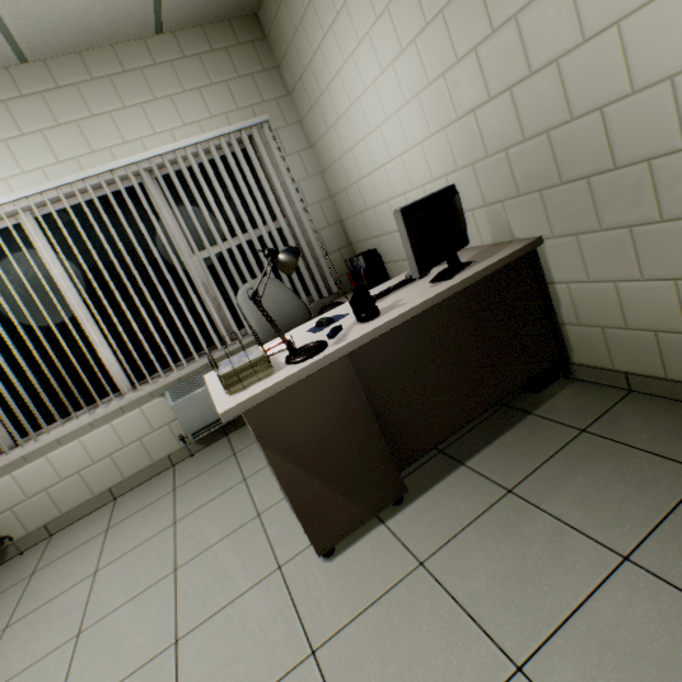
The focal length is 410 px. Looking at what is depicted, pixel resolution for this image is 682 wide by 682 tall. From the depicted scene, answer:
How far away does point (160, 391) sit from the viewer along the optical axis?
3.56 metres

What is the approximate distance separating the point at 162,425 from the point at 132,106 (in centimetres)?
267

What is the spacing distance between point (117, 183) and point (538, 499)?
11.6 ft

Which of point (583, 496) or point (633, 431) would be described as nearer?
point (583, 496)

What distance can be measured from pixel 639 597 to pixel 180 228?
3.77 m

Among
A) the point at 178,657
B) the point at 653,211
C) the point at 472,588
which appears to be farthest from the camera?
the point at 178,657

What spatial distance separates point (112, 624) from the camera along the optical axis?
210cm

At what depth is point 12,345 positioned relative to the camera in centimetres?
308

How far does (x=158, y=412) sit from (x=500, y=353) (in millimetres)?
2857

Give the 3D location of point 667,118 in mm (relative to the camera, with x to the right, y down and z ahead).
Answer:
(1168, -796, 1404)

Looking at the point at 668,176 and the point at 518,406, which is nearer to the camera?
the point at 668,176

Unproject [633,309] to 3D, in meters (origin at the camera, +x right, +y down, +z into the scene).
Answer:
(1.36, -0.15, 1.87)

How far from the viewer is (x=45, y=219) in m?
3.26

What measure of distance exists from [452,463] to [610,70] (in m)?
1.84

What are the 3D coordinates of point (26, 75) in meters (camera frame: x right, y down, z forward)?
(-2.34, -1.98, 2.97)

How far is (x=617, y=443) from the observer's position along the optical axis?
1.80 m

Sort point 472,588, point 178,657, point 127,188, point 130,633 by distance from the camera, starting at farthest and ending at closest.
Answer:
point 127,188 > point 130,633 > point 178,657 > point 472,588

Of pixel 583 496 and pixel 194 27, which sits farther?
pixel 194 27

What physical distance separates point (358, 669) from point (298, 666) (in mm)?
238

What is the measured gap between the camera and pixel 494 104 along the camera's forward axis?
1.96 metres

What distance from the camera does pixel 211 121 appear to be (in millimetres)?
3474

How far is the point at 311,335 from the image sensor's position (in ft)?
7.03

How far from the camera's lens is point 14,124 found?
2.98 metres
